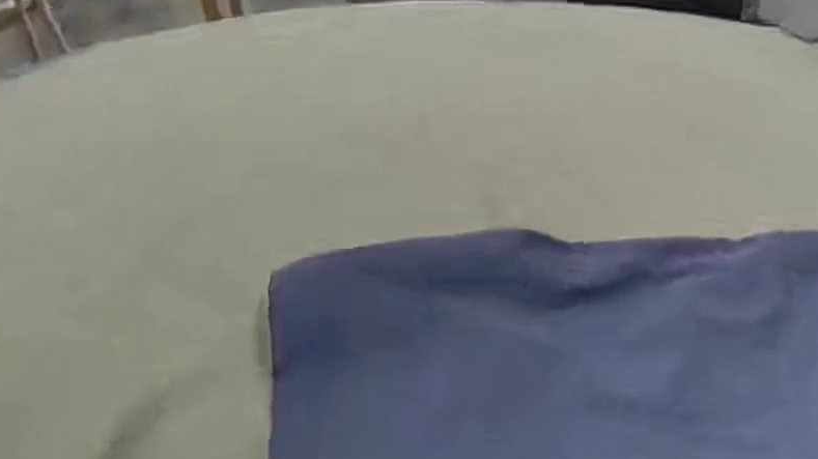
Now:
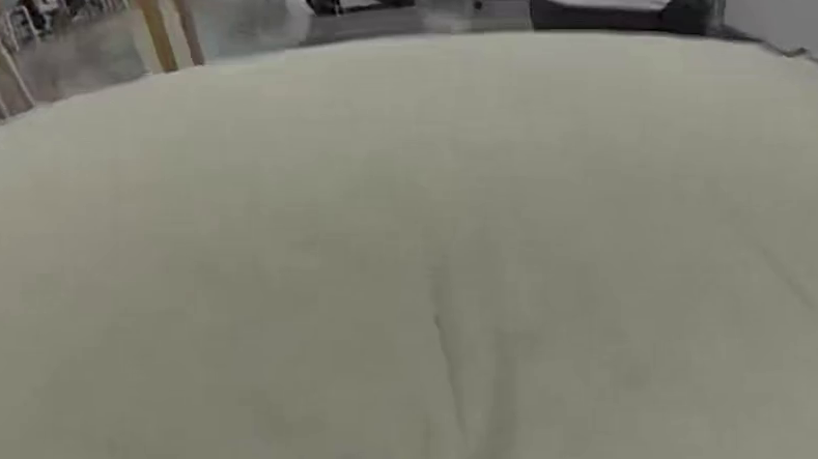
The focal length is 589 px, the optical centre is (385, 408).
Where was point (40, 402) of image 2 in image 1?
[138, 260]
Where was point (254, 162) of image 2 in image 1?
[323, 89]
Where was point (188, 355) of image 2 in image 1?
[279, 225]
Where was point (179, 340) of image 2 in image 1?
[270, 214]
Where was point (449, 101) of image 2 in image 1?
[498, 51]
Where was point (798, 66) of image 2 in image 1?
out of view
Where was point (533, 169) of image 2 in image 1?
[575, 108]
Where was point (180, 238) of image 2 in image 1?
[261, 143]
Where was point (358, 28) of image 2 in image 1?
out of view
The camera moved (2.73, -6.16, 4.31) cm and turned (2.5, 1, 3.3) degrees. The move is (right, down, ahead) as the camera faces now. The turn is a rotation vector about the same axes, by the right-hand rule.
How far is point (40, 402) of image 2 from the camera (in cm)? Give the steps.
Match in image 1: (138, 260)
Lens distortion: too large to triangulate
Depth by eye ~ 27.7 cm
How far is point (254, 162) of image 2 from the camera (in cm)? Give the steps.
Match in image 1: (323, 89)
Lens distortion: too large to triangulate
Depth by eye ~ 44.8 cm
